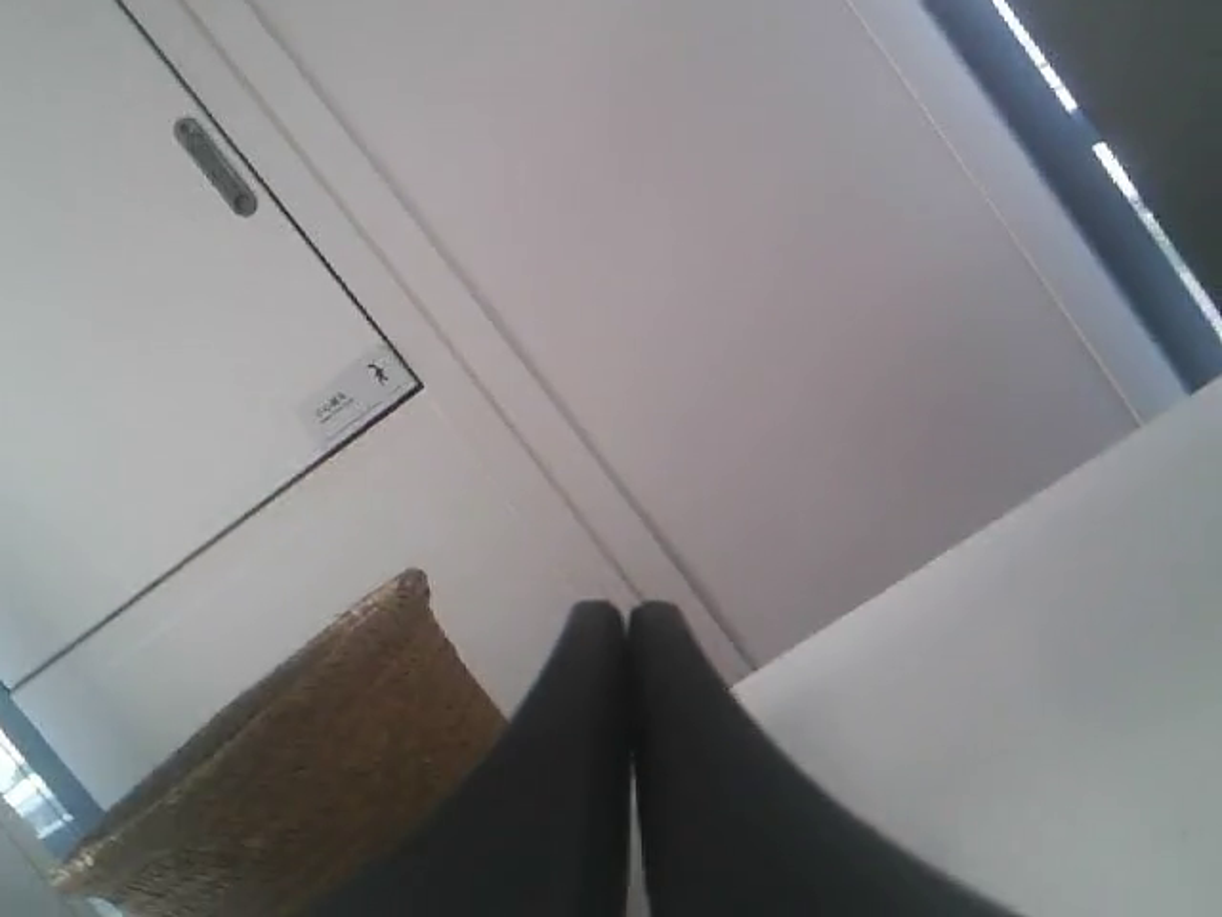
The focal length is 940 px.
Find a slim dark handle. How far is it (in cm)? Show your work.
Pixel: (216, 167)
Opposite edges: (178, 119), (253, 213)
Span in the image = √((253 - 178)² + (213 - 119)²) = 120 px
Real span ≈ 15.2 cm
Distance from the camera = focal length × real span / span in the image = 940 × 15.2 / 120 = 119.1 cm
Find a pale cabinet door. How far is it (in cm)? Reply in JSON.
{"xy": [193, 383], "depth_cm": 130.0}
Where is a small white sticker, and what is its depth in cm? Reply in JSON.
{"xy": [358, 396], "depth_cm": 127.7}
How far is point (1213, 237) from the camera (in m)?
0.998
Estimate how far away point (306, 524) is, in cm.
132.0
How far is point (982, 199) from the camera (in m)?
1.151
